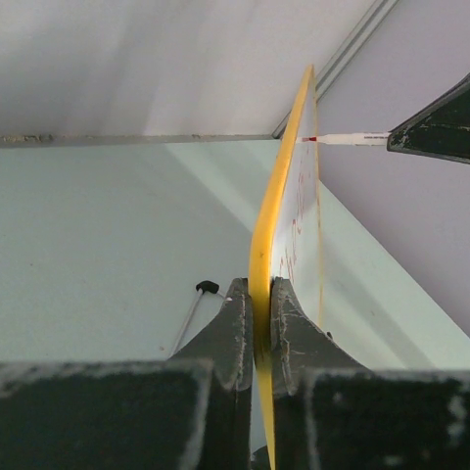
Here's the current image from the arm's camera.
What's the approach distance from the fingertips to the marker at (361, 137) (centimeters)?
20 cm.
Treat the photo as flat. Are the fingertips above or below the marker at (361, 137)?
In the photo, the fingertips are below the marker at (361, 137).
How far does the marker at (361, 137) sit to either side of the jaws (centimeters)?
That's 8 cm right.
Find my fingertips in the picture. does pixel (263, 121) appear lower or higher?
In the picture, pixel (263, 121) appears higher than the fingertips.
